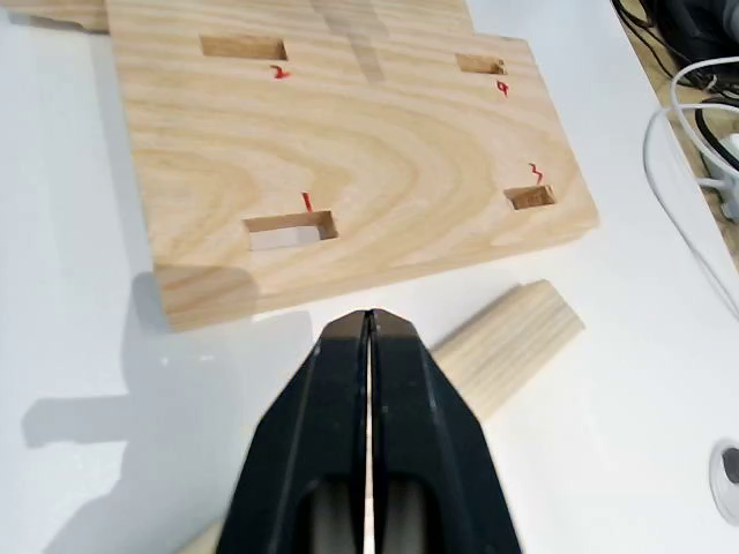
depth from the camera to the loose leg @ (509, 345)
6.7 inches, roughly.
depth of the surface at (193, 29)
5.9 inches, roughly.
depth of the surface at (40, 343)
4.8 inches, roughly.
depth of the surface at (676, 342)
9.9 inches, roughly.
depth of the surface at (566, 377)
8.1 inches, roughly.
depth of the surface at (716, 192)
13.5 inches, roughly.
